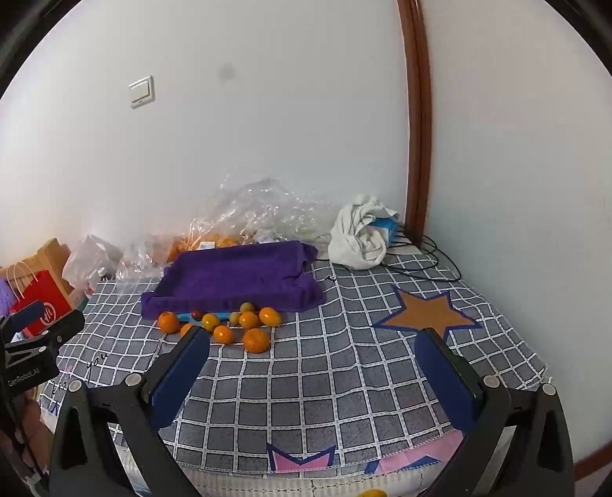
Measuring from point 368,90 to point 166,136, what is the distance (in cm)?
60.4

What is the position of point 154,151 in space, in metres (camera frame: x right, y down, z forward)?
(-0.467, -0.303, 0.597)

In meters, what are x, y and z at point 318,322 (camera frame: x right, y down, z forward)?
(0.022, 0.126, 0.404)

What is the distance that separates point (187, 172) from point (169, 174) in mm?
63

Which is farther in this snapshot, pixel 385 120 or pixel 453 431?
pixel 385 120

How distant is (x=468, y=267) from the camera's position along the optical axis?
19.99 inches

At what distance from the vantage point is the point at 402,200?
0.750 m

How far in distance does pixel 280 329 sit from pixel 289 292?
0.231 ft

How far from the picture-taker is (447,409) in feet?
0.211

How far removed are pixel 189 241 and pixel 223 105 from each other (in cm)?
41.3

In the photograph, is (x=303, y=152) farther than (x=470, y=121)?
Yes

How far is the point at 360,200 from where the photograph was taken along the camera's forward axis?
714 mm

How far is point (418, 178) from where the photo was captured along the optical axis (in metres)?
0.671

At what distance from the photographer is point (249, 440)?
0.725 feet

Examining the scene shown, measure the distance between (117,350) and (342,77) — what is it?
85.2 cm

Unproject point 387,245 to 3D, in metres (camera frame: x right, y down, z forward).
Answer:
(0.204, -0.008, 0.585)

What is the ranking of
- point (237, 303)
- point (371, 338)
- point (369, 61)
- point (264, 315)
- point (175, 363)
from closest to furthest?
point (175, 363) < point (371, 338) < point (264, 315) < point (237, 303) < point (369, 61)

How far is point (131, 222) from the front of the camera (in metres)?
0.697

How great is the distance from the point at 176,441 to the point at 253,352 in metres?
0.188

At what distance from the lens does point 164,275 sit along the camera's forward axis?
0.516 m

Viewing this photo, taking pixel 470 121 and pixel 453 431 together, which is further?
pixel 470 121

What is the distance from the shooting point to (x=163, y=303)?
0.428m

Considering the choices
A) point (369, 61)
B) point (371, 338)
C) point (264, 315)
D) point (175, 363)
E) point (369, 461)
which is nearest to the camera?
point (175, 363)
